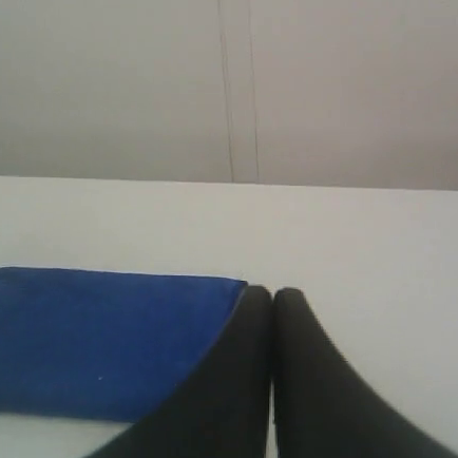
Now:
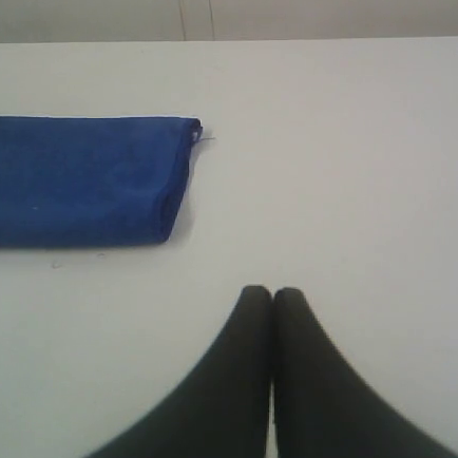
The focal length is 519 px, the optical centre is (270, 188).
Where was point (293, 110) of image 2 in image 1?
[332, 268]
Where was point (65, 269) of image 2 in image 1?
hidden
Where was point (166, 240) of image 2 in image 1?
hidden
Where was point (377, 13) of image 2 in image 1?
[408, 145]
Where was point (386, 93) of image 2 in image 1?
[419, 253]
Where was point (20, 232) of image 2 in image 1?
[86, 403]
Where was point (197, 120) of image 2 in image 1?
[245, 282]
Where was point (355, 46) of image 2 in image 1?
[388, 197]
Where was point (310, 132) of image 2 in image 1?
[348, 295]
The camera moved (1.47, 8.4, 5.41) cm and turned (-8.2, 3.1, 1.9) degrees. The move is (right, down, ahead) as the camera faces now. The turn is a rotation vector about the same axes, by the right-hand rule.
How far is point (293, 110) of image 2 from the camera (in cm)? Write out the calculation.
Same point in image 1: (332, 268)
Lens distortion: small
With the camera's turn undone = (332, 268) rotated by (8.2, -3.1, -1.9) degrees = (304, 191)
Disparity in y = 191 - 110 = 81 px
Pixels from centre = 191 - 188 = 3 px
Depth = (focal length * move down - pixels from centre * move ahead) / disparity = (519 * 8.4 - 3 * 5.41) / 81 = (4359.6 - 16.23) / 81 = 4343.37 / 81 = 53.6 cm
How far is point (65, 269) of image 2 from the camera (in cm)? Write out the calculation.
Same point in image 1: hidden, so can't triangulate
Depth by eye: about 36.4 cm
